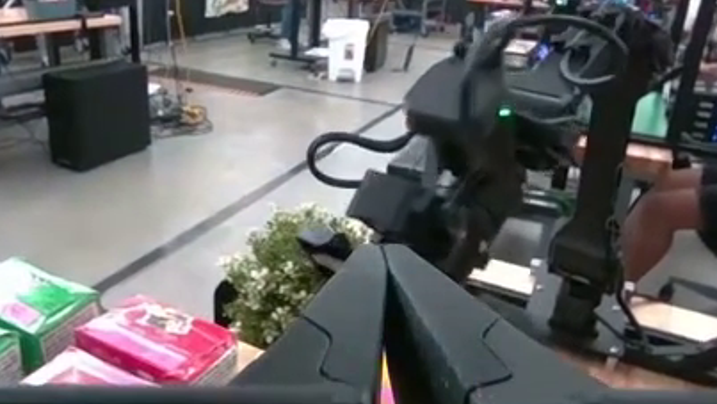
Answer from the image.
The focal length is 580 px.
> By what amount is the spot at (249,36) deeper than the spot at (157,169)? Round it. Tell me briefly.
About 3.1 m.
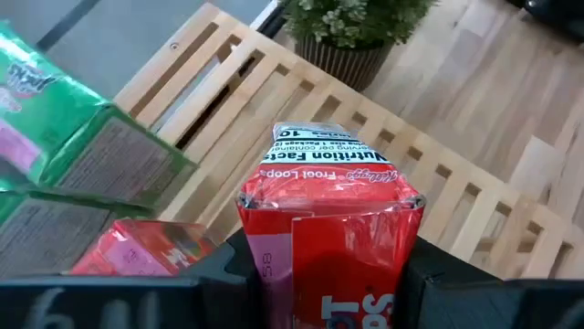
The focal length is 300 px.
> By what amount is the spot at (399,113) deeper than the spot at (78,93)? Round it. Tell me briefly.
About 0.3 m.
